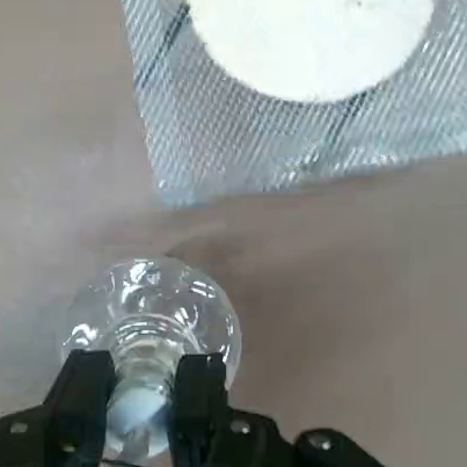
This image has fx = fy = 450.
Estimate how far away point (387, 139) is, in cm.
14.7
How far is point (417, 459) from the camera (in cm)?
29.0
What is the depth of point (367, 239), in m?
0.282
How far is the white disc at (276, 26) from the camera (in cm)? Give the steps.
Physical size: about 7.7 cm
Edges: (192, 26), (427, 26)
Apparent size = 427 - 192 = 235 px
Distance = focal length * physical size / apparent size = 450 * 7.7 / 235 = 14.7 cm
